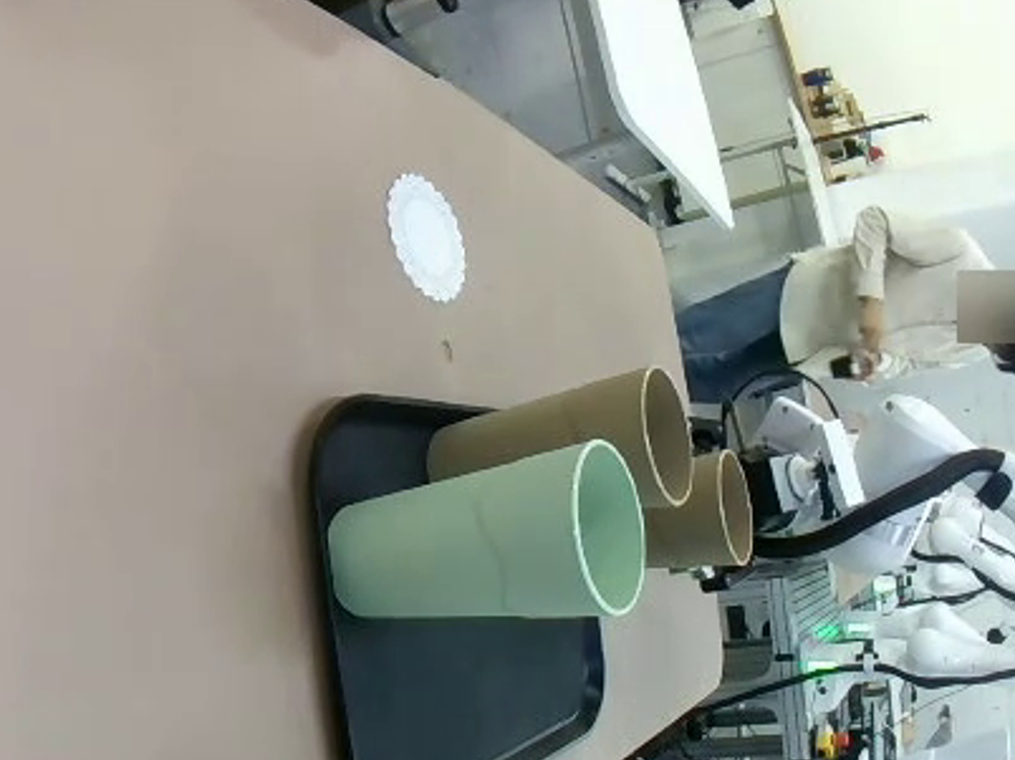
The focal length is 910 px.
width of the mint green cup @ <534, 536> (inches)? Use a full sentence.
The mint green cup @ <534, 536> measures 2.8 in across.
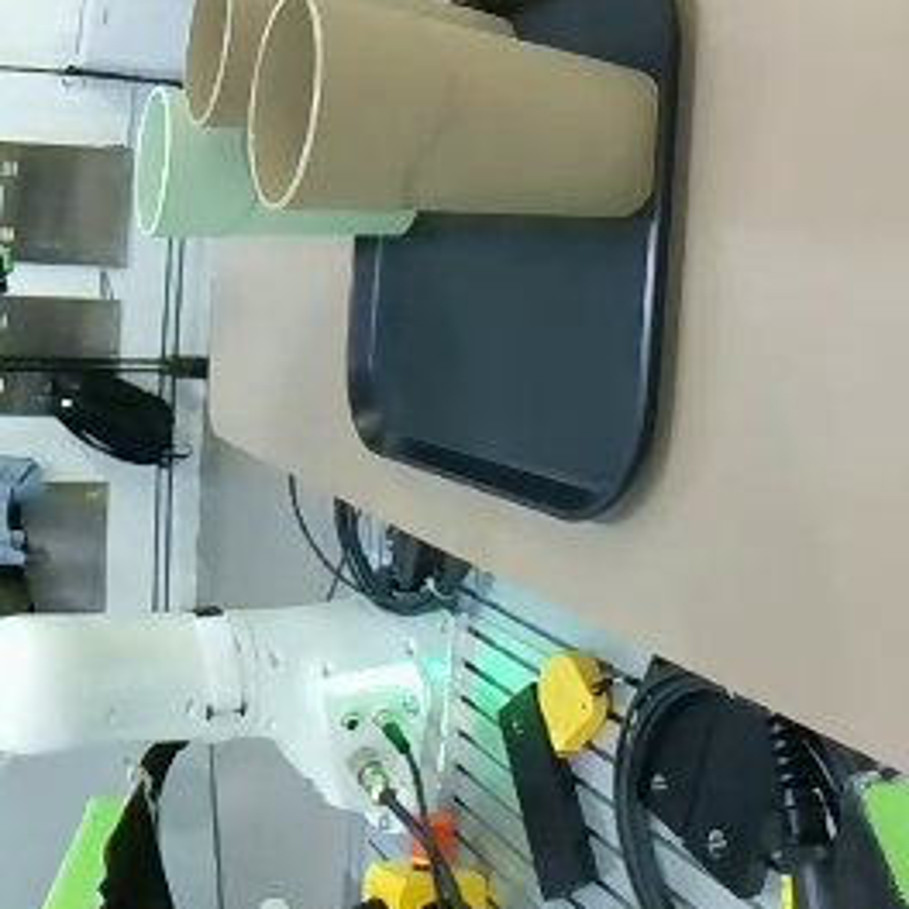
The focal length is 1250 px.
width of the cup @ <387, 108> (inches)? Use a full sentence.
The cup @ <387, 108> measures 2.9 in across.
